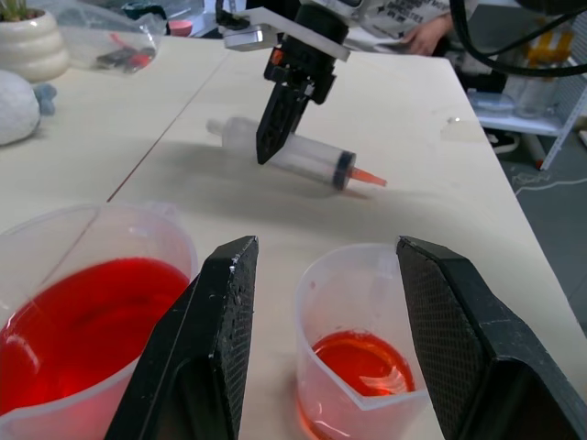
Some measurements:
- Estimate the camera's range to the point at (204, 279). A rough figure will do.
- 7 centimetres
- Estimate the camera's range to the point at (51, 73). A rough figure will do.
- 50 centimetres
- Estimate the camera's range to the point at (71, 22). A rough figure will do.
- 56 centimetres
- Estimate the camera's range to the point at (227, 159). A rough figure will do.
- 37 centimetres
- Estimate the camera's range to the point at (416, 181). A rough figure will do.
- 37 centimetres
